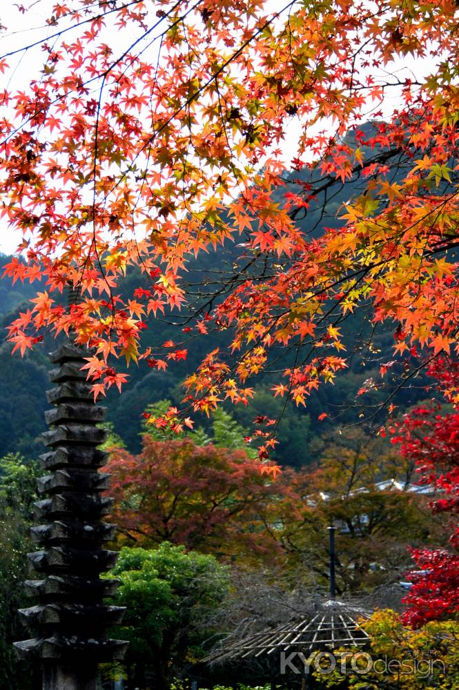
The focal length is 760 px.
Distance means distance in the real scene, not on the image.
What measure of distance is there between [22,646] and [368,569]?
1283 cm

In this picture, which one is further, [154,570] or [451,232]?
[154,570]

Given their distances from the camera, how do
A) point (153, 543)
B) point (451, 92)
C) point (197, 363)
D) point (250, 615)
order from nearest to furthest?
1. point (451, 92)
2. point (250, 615)
3. point (153, 543)
4. point (197, 363)

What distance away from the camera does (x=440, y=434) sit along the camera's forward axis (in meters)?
9.33

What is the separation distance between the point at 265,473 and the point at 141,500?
297 centimetres

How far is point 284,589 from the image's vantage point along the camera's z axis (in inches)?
559

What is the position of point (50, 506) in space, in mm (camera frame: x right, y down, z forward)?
(-1779, 1597, 7570)

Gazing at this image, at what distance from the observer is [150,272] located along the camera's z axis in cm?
517

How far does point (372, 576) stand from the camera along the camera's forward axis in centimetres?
1747

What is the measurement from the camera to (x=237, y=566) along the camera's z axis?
1557 centimetres

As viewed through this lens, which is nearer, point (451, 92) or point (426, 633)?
point (451, 92)

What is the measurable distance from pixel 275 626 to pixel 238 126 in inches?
333

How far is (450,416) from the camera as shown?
9.64m

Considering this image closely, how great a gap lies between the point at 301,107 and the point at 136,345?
2.15m

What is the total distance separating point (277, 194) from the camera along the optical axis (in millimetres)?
17891

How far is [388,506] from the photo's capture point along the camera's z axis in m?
18.8

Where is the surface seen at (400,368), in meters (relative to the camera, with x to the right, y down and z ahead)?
(7.98, 1.11, 35.62)

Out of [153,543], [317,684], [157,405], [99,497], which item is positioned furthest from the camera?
[157,405]

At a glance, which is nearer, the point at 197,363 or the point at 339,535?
the point at 339,535

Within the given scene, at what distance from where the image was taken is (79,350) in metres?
7.98

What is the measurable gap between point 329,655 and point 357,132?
21.4ft

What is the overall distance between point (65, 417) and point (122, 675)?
836cm

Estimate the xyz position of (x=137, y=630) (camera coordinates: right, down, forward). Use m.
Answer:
(-1.59, 4.89, 13.09)
